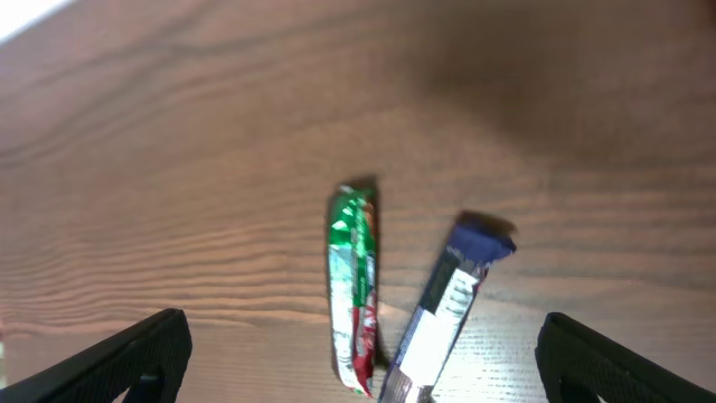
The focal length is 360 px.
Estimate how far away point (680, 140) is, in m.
0.19
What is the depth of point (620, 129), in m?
0.20
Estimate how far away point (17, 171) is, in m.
0.42
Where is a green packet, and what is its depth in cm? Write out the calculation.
Position in the image: (351, 223)
Edge pixels: (329, 291), (375, 291)
Size in pixels = 375 - 329 = 46 px
Actual size ≈ 3.1 cm
Distance = focal length × actual size / size in pixels = 360 × 3.1 / 46 = 24.3 cm
